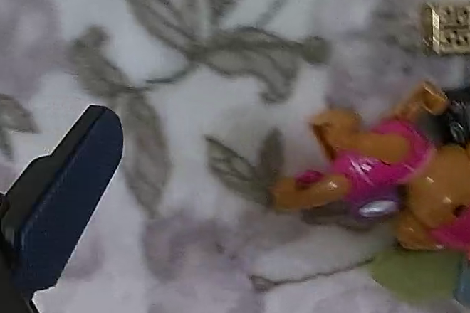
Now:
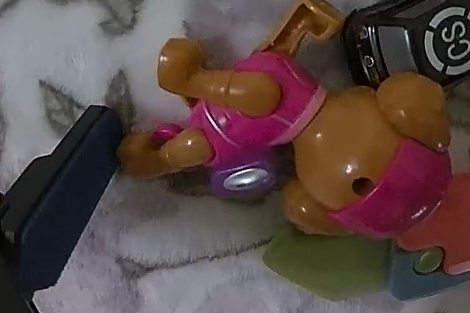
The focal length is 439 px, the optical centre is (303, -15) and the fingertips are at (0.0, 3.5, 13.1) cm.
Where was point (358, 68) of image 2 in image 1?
[447, 132]
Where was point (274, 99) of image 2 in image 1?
[406, 152]
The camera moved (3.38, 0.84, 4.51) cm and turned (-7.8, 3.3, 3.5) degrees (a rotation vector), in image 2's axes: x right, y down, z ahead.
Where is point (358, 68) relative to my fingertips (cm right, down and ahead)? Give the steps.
Same point in image 1: (447, 132)
Lens distortion: too large to triangulate
Estimated depth ≈ 12.1 cm
Right of the camera = (x − centre x) × depth ÷ focal length = (358 − 303) × 12.1 ÷ 439 = 1.5 cm
Down from the camera = (y − centre y) × depth ÷ focal length = (68 − (-15)) × 12.1 ÷ 439 = 2.3 cm
From the fingertips = (right, down, depth) − fingertips = (1.5, 2.3, 12.1) − (0.0, 3.5, 13.1) = (1.5, -1.2, -1.0) cm
Between the fingers? maybe
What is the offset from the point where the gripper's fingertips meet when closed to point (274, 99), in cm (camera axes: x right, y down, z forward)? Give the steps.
Same point in image 1: (406, 152)
Lens distortion: too large to triangulate
Estimated depth ≈ 9.2 cm
Right of the camera = (x − centre x) × depth ÷ focal length = (274 − 303) × 9.2 ÷ 439 = -0.6 cm
Down from the camera = (y − centre y) × depth ÷ focal length = (99 − (-15)) × 9.2 ÷ 439 = 2.4 cm
From the fingertips = (right, down, depth) − fingertips = (-0.6, 2.4, 9.2) − (0.0, 3.5, 13.1) = (-0.6, -1.1, -3.9) cm
Between the fingers? no
